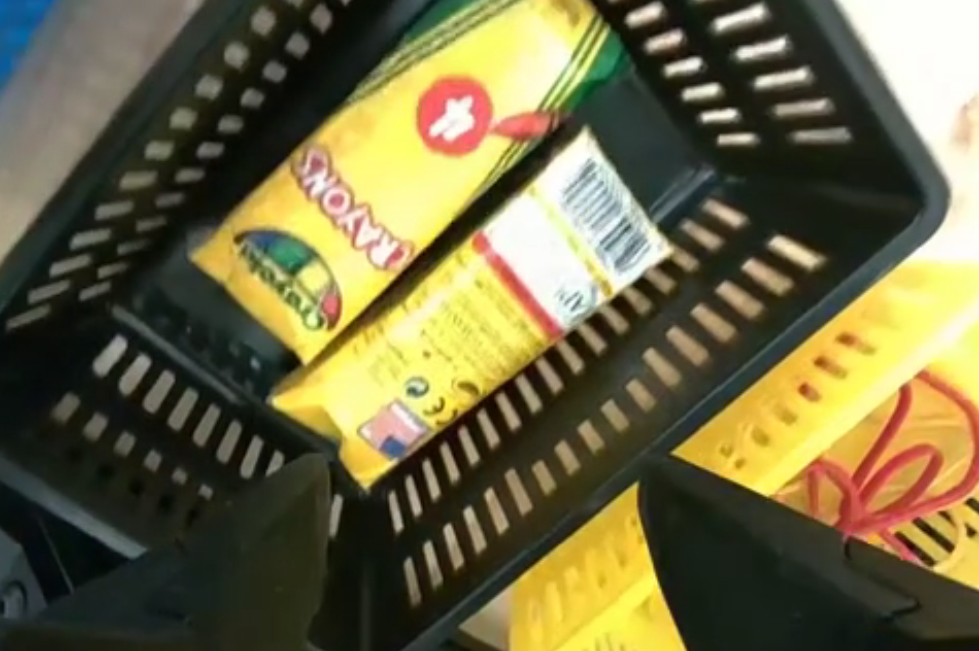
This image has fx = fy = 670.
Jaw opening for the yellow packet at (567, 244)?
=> 3.0 centimetres.
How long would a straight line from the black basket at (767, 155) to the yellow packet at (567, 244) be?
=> 4.5 centimetres.
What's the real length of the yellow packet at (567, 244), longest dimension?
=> 8.2 centimetres.
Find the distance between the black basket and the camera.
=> 13.6 centimetres.
